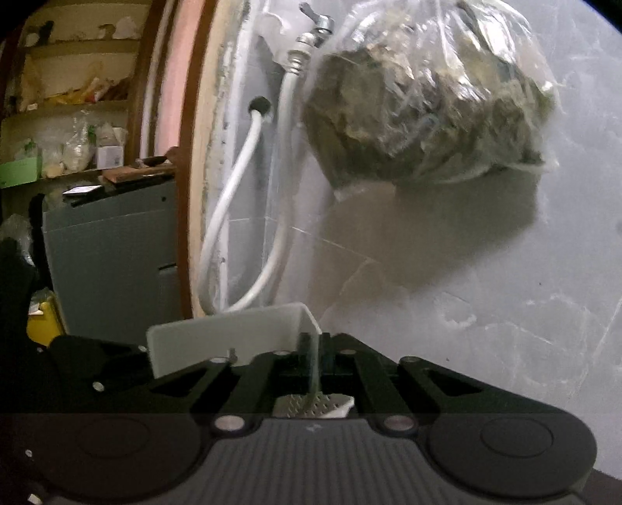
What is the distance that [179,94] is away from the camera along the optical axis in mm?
917

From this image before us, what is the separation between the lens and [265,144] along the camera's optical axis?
515 millimetres

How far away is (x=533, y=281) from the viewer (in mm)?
269

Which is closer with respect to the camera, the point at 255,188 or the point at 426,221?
the point at 426,221

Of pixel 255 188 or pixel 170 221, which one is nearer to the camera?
pixel 255 188

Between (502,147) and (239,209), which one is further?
(239,209)

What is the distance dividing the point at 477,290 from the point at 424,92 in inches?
9.68

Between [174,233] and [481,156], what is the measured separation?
882 millimetres

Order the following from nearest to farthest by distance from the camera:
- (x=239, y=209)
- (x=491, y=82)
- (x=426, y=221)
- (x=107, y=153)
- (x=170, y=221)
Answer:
(x=491, y=82) → (x=426, y=221) → (x=239, y=209) → (x=170, y=221) → (x=107, y=153)

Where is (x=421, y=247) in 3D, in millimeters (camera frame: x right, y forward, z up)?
(142, 371, 33)

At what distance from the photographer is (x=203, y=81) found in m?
0.412

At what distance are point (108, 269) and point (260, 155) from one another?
589mm

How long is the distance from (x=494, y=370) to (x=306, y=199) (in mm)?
410

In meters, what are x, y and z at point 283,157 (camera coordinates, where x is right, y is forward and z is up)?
(-0.048, 0.399, 0.170)

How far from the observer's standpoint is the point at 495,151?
20.0 centimetres

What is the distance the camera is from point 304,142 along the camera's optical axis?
1.559 ft

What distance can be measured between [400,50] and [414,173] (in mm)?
115

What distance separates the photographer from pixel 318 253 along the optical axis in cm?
50.9

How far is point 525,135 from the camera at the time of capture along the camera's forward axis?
0.177 m

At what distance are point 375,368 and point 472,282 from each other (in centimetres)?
29.9

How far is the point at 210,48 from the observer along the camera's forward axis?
1.266ft

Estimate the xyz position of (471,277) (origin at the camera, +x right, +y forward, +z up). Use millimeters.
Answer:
(195, 328, -7)

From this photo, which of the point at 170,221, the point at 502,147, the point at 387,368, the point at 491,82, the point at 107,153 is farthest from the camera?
the point at 107,153
